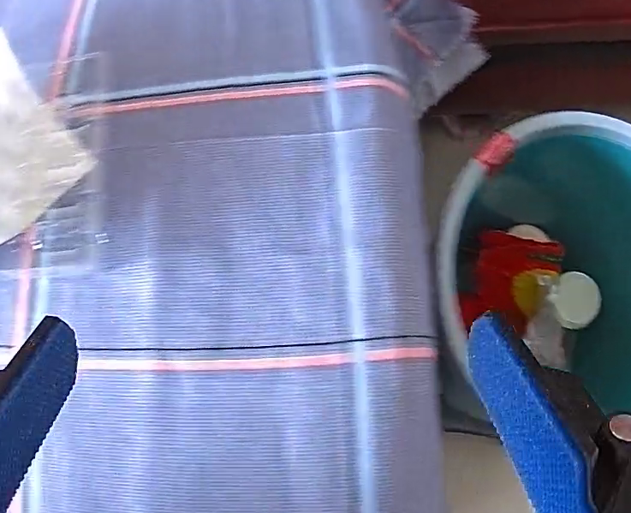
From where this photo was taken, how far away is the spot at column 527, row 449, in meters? About 0.088 m
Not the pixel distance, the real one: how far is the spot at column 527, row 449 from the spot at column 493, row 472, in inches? About 25.9 in
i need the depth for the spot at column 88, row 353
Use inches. About 9.5 in
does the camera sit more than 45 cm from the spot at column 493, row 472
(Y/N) Y
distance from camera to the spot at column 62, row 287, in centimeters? About 25.2 cm
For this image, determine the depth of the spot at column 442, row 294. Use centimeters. About 30.1 cm
